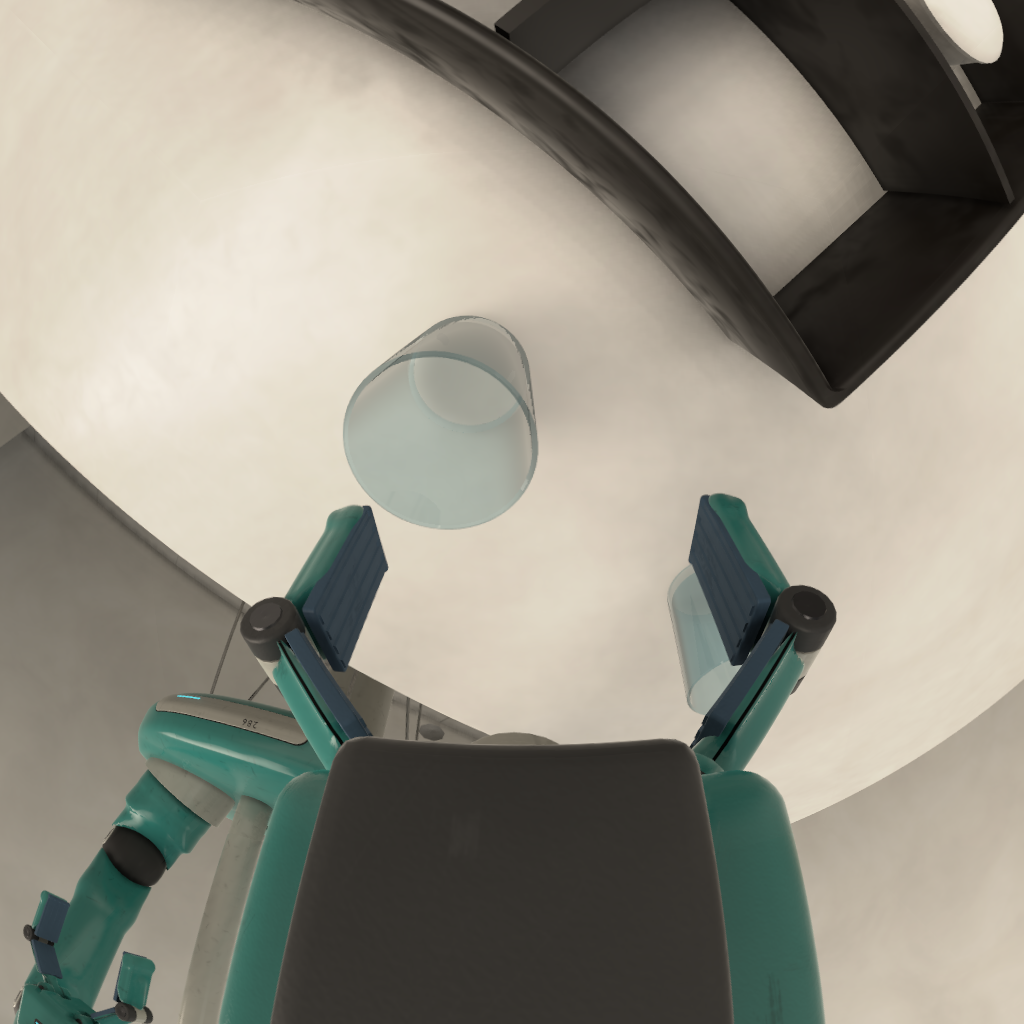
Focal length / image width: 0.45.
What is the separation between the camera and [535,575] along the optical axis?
1.077 feet

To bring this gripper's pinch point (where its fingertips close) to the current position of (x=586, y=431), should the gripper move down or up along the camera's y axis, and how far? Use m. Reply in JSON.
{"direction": "up", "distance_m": 0.053}

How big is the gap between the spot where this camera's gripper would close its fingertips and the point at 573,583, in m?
0.204

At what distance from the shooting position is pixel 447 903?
0.076ft

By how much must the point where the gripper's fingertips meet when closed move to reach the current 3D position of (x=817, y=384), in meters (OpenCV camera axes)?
(0.104, -0.052, 0.002)

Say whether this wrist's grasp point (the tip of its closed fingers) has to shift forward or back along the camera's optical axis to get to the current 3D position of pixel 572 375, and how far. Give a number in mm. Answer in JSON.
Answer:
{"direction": "forward", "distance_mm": 108}

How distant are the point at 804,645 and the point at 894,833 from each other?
1.602 m

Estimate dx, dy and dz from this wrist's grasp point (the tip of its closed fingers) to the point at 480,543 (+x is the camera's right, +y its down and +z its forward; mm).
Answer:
(-29, 16, 178)

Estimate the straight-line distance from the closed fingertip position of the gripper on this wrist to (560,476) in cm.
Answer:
14.9

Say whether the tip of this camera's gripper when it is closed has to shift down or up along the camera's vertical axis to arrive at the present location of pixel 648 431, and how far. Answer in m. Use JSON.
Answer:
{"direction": "up", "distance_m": 0.053}

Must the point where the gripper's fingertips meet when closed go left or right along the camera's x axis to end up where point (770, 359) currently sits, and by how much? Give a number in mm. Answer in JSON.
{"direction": "right", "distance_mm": 103}

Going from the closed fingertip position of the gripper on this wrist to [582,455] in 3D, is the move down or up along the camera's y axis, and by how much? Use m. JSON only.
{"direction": "up", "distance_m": 0.040}

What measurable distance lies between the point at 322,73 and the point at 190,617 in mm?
1807

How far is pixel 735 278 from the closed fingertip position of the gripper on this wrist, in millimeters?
104

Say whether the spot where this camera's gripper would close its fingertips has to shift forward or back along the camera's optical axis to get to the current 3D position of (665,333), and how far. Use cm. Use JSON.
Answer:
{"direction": "forward", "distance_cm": 9.1}

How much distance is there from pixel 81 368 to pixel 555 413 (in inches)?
14.57

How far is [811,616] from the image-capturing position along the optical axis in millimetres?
81

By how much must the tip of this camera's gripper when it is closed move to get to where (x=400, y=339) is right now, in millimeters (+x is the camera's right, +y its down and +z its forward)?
(-68, -101, 100)

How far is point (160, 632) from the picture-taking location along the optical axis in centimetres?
129.0

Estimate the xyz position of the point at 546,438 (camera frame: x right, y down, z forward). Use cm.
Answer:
(2.0, -4.3, 26.7)
